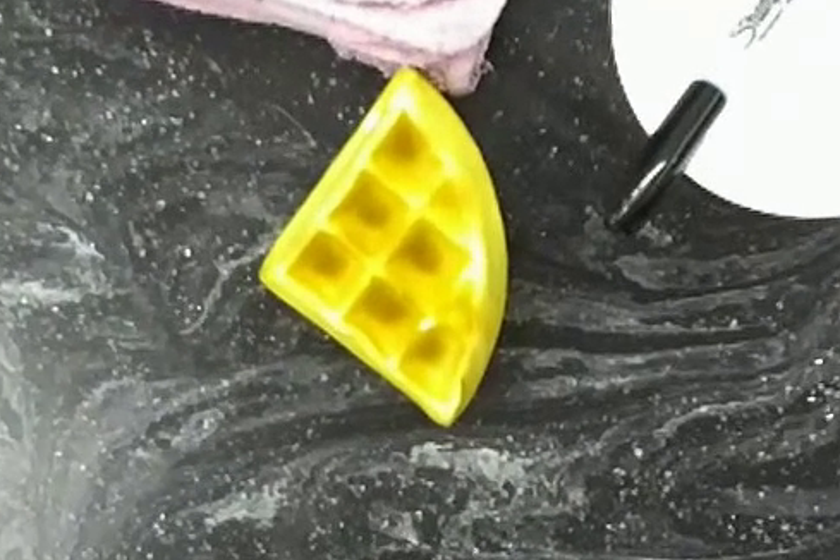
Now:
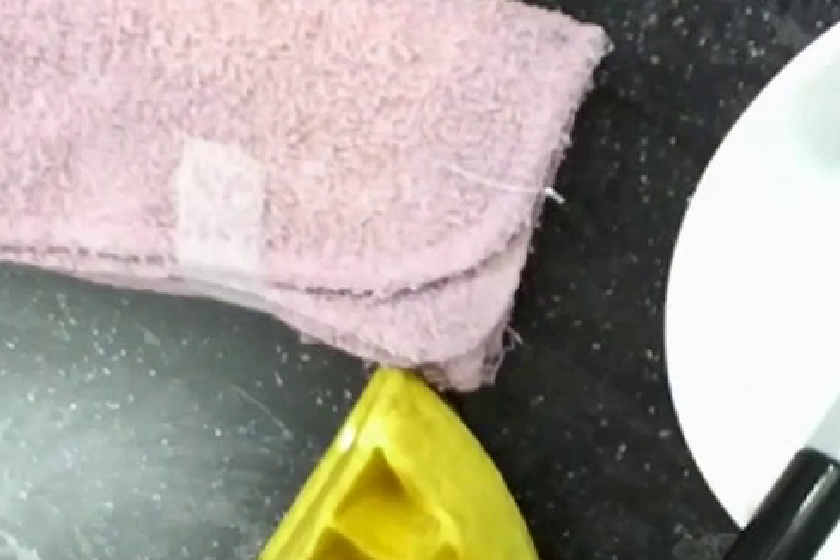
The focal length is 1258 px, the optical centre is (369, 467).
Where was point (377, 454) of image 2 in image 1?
[403, 114]
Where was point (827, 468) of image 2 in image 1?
[711, 91]
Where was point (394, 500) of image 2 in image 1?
[404, 154]
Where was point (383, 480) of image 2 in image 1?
[402, 136]
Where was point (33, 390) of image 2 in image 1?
[112, 109]
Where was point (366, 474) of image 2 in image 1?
[393, 129]
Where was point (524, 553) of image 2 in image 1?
[494, 200]
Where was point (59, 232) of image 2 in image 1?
out of view
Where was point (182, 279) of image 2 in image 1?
out of view
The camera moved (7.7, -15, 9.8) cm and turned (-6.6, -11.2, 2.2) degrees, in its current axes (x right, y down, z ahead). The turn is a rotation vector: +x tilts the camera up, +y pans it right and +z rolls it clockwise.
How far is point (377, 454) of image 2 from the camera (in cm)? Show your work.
Match in image 1: (403, 114)
Lens distortion: small
Corrected for the turn = (403, 114) rotated by (6.6, 11.2, -2.2) degrees = (643, -66)
Parallax in y = -66 - 454 = -520 px
Pixels from centre = -66 - 467 = -533 px
Depth = (focal length * move down - pixels from centre * move ahead) / parallax = (1258 * (-15) - (-533) * 9.8) / (-520) = (-18870 - (-5223.4)) / (-520) = -13646.6 / (-520) = 26.2 cm
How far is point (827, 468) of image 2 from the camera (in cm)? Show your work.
Match in image 1: (711, 91)
Lens distortion: small
Corrected for the turn = (711, 91) rotated by (6.6, 11.2, -2.2) degrees = (997, -131)
Parallax in y = -131 - 468 = -599 px
Pixels from centre = -131 - 467 = -598 px
Depth = (focal length * move down - pixels from centre * move ahead) / parallax = (1258 * (-15) - (-598) * 9.8) / (-599) = (-18870 - (-5860.4)) / (-599) = -13009.6 / (-599) = 21.7 cm
